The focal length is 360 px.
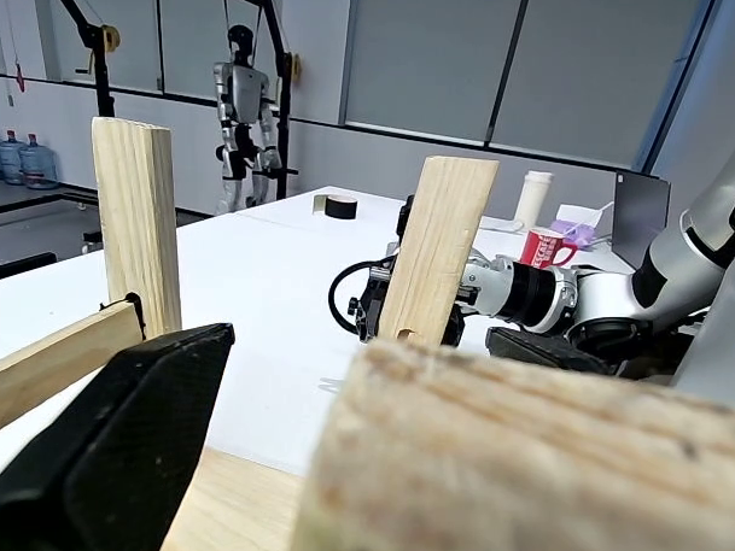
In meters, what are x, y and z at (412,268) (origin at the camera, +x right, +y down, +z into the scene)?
(0.025, -0.004, 0.206)

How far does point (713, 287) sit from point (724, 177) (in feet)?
0.28

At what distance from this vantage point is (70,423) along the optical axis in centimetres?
5.2

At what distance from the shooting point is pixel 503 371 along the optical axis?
70 mm

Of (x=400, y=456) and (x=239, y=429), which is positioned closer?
(x=400, y=456)

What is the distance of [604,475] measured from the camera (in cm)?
4.9

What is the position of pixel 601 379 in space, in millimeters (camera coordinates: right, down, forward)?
(44, 20, 68)

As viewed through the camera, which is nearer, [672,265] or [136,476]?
[136,476]

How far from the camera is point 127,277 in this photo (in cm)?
19.2

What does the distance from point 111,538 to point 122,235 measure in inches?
6.64

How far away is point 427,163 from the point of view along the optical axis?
199mm

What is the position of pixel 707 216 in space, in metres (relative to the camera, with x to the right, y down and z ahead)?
(0.264, -0.045, 0.288)

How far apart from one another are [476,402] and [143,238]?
0.18 m

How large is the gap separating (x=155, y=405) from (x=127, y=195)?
15.0cm

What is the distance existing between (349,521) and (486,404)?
3.1cm

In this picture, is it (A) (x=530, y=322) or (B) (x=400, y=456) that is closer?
(B) (x=400, y=456)

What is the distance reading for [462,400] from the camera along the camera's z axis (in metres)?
0.07

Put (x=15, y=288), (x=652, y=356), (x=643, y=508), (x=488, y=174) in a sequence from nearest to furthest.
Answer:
(x=643, y=508) < (x=488, y=174) < (x=652, y=356) < (x=15, y=288)

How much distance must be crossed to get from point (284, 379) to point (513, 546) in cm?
35.7

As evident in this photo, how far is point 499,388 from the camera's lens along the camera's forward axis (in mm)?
66

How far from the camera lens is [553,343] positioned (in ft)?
0.30

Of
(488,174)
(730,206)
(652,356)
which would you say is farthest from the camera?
(652,356)

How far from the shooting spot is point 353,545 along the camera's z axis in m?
0.06
